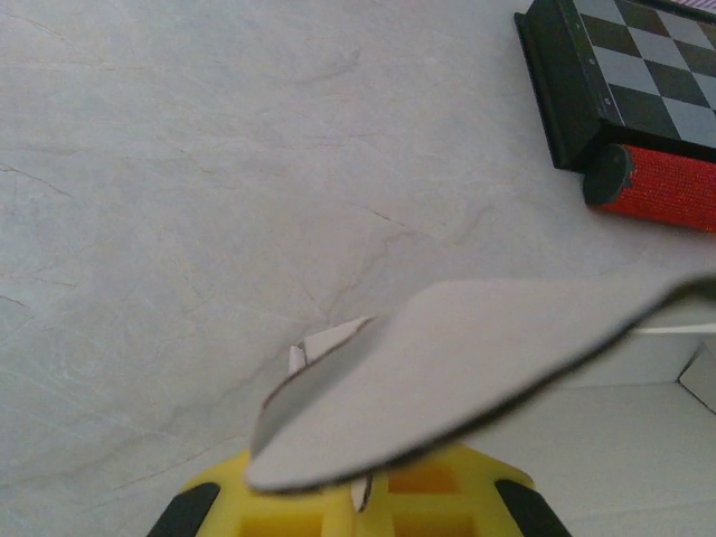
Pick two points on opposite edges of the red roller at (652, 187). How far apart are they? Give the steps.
Real size: about 3.9 cm
Edges: (646, 219), (660, 152)
Apparent size = sqrt((660 - 646)^2 + (219 - 152)^2) = 68 px
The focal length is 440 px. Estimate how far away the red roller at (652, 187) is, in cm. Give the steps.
Distance from the camera = focal length * real size / apparent size = 440 * 3.9 / 68 = 25.2 cm
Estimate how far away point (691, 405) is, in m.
0.225
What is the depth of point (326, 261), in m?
0.210
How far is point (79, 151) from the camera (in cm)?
20.9
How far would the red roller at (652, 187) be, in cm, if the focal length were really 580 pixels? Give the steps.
Distance from the camera = focal length * real size / apparent size = 580 * 3.9 / 68 = 33.3 cm
